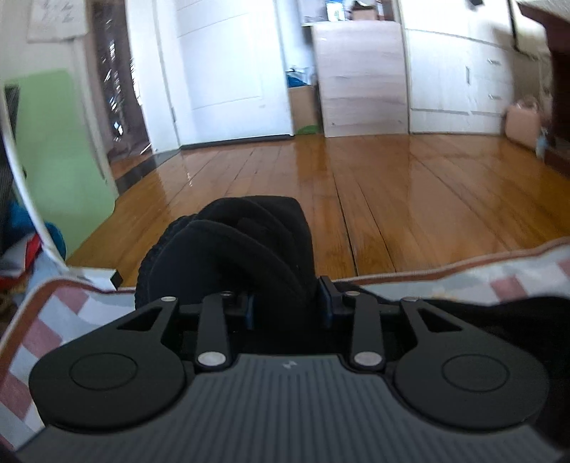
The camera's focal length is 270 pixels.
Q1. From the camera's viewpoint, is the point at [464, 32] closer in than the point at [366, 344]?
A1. no

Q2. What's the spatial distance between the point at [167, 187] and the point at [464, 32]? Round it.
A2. 67 inches

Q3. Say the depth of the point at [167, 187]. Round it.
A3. 39 inches

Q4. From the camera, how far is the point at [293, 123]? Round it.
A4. 54 inches

